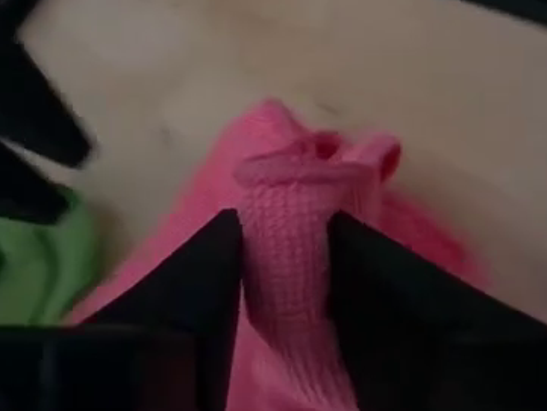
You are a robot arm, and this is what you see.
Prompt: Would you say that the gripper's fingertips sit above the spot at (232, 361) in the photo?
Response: yes

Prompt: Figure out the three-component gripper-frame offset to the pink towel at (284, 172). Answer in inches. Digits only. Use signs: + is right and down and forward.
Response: -0.1, -0.7, -0.1

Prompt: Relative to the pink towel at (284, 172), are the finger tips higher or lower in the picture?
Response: lower

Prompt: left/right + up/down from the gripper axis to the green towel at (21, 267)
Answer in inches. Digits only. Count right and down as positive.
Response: -4.3, 2.6

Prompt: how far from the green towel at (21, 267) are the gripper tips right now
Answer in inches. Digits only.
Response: 6.2

